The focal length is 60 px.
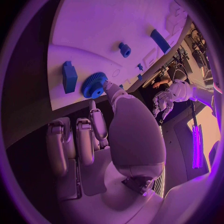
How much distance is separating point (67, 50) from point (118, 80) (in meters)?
0.173

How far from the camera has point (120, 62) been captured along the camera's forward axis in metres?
0.124

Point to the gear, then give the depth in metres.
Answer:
(95,85), 0.118 metres

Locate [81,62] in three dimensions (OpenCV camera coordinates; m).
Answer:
(-0.042, -0.056, 0.074)

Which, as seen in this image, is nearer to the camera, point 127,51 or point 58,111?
point 127,51

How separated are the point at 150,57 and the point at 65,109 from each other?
0.964 feet

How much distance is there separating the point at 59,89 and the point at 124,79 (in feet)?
0.664

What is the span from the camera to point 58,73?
61 millimetres

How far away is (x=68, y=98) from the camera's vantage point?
116 millimetres

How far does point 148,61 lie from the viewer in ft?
0.591

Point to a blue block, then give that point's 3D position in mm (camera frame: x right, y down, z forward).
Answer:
(69,76), at (-43, -30, 55)

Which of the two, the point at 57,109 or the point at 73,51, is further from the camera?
the point at 57,109

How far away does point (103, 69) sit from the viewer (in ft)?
0.383

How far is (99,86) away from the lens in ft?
0.396

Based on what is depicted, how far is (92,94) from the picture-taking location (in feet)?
0.408

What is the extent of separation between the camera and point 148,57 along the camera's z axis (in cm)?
15.3

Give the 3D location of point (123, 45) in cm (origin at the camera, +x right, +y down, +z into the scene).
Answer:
(1.8, -7.5, 6.8)

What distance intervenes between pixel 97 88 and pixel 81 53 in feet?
0.205

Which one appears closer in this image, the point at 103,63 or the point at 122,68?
the point at 103,63
